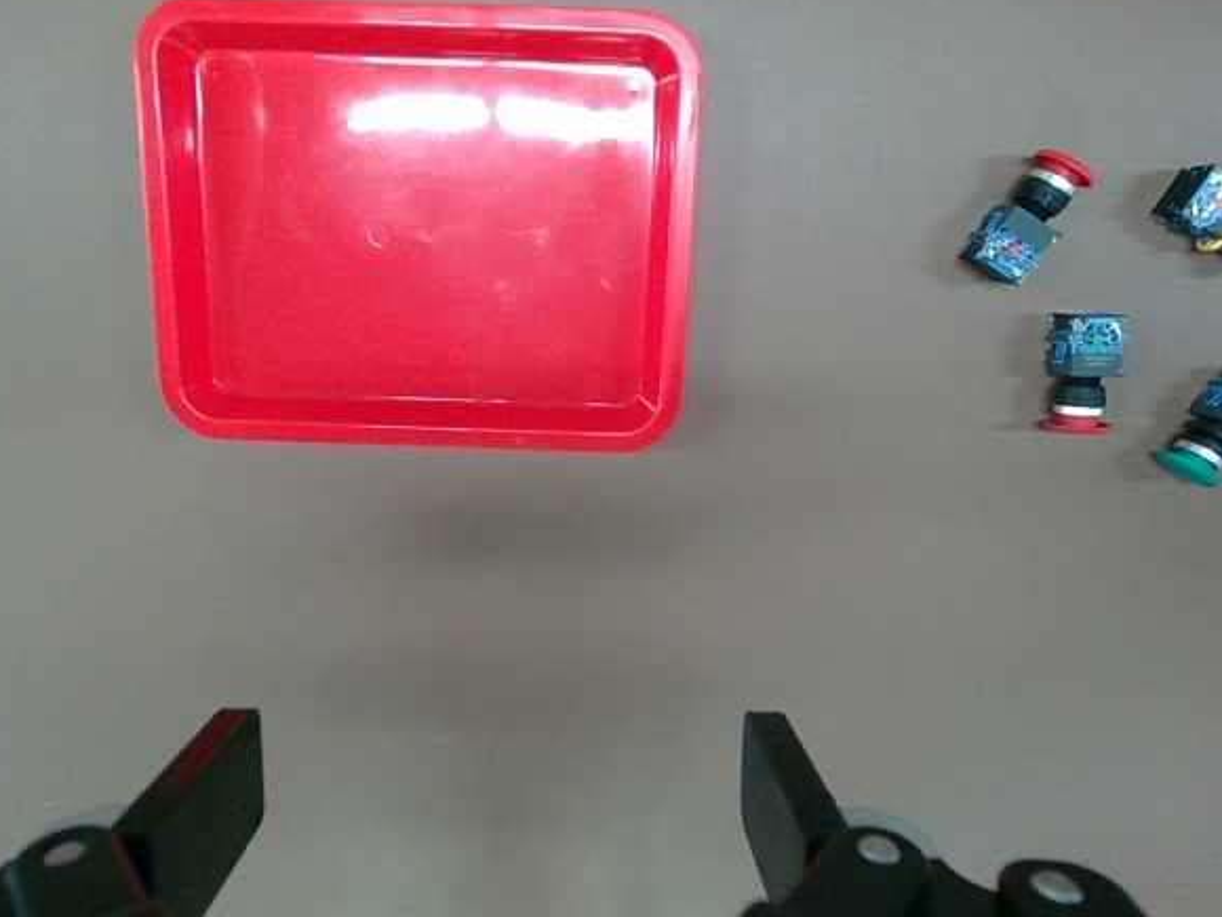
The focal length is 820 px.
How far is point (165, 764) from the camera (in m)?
0.613
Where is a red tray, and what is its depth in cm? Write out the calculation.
Pixel: (422, 11)
Edge pixels: (147, 215), (692, 233)
Span in pixels = √((692 − 147)² + (233 − 215)²) = 545 px
Actual span ≈ 33.4 cm
Depth = focal length × actual span ÷ span in pixels = 820 × 33.4 ÷ 545 = 50.3 cm
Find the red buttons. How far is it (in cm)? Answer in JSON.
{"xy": [1031, 222], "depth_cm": 49.5}
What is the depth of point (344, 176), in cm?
51.5
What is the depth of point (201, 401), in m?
0.533
